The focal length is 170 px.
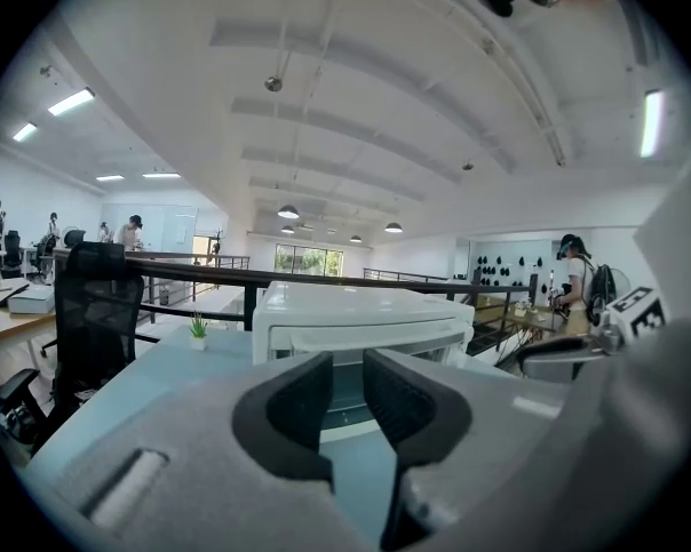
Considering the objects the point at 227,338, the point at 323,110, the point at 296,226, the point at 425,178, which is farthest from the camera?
the point at 296,226

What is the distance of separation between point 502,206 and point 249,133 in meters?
5.61

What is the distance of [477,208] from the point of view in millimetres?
3504

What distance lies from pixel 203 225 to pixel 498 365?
253.78 inches

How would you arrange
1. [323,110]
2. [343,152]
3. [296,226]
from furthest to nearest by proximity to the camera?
[296,226], [343,152], [323,110]

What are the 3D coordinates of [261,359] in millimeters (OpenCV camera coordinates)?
(-103, 104, 190)

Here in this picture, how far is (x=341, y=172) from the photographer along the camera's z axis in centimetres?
378.7

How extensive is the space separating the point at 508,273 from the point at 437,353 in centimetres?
609.9

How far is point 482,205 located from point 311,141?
4237 mm

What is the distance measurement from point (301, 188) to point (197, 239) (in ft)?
10.43

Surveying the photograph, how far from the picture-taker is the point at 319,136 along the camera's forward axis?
2766 millimetres

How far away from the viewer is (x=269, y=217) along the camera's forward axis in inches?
207.54

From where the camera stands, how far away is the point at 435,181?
149.26 inches

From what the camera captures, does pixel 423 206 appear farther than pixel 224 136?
Yes

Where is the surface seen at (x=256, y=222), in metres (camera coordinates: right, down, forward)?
(-2.932, -1.751, 5.168)

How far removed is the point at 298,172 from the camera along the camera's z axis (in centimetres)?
373.8

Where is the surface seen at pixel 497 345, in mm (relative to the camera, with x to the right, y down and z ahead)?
(2090, 1001, 1841)

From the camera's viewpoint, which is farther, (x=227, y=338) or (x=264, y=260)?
(x=264, y=260)

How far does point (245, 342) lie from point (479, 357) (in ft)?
7.99

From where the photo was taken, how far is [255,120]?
220.8cm

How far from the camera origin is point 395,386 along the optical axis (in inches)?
3.06

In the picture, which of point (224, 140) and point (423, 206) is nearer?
point (224, 140)

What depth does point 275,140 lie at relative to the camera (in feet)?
9.06
